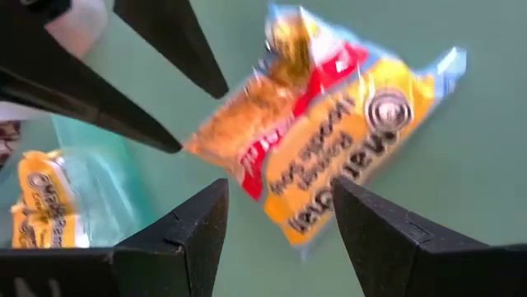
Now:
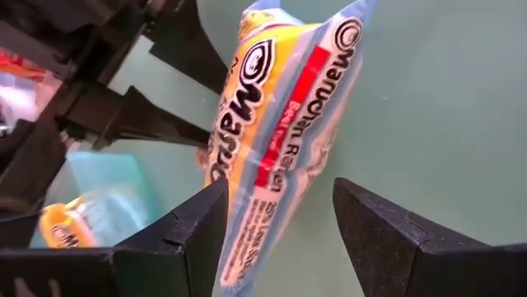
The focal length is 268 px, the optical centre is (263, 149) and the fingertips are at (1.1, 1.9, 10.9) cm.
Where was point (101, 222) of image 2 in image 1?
[80, 177]
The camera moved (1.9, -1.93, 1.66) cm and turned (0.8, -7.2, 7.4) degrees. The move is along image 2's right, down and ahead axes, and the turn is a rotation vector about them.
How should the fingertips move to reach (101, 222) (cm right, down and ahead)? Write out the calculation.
In image 1: (80, 177)
Lens distortion: small
Corrected for the turn = (80, 177) rotated by (-0.8, 7.2, -7.4) degrees = (130, 198)
Parallax in x = 130 - 101 = 29 px
Pixels from centre = 130 - 263 = -133 px
Depth = (focal length * move right - pixels from centre * move ahead) / parallax = (268 * 1.9 - (-133) * 1.66) / 29 = (509.2 - (-220.78)) / 29 = 729.98 / 29 = 25.2 cm
Right of the camera ≈ -15.4 cm
Down from the camera ≈ 6.9 cm
From the fingertips = (right, down, depth) - fingertips = (-15.4, 6.9, 25.2) - (1.1, 1.9, 10.9) = (-16.5, 5.0, 14.3) cm
Would closing now pinch that exact spot? no
